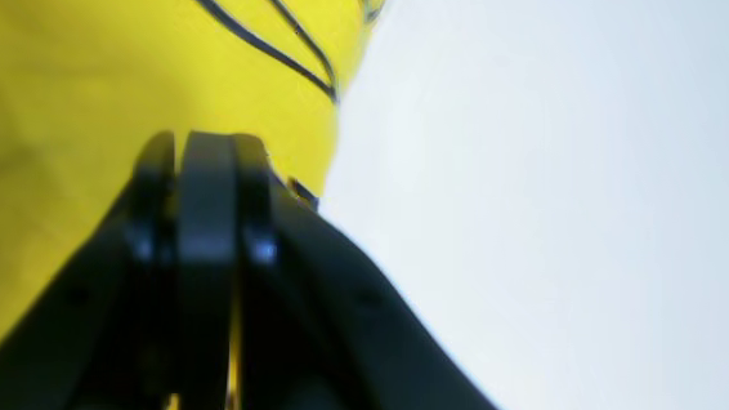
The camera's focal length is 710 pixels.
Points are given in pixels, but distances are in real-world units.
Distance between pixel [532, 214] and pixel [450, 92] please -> 1.7 inches
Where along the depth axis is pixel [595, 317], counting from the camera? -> 8.8 inches
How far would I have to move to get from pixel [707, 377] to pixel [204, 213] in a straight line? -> 7.5 inches
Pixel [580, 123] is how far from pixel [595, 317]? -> 2.2 inches
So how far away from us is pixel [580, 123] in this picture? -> 8.9 inches
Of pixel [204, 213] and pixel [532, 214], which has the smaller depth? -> Pixel [204, 213]
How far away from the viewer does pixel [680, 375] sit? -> 9.0 inches
